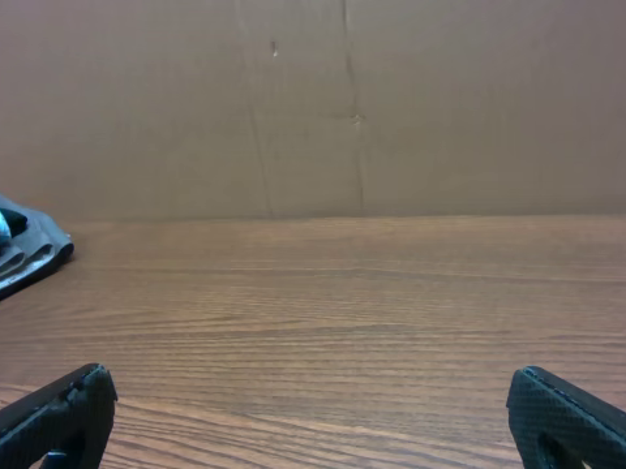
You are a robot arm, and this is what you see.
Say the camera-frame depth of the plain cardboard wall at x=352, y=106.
Estimated at 58.8 centimeters.
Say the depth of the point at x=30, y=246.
Estimated at 56.1 centimeters.
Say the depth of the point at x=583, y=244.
Estimated at 49.7 centimeters.
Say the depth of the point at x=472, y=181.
Estimated at 59.7 centimeters.
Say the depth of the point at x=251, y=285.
Estimated at 49.9 centimeters.
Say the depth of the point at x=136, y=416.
Estimated at 33.8 centimeters.
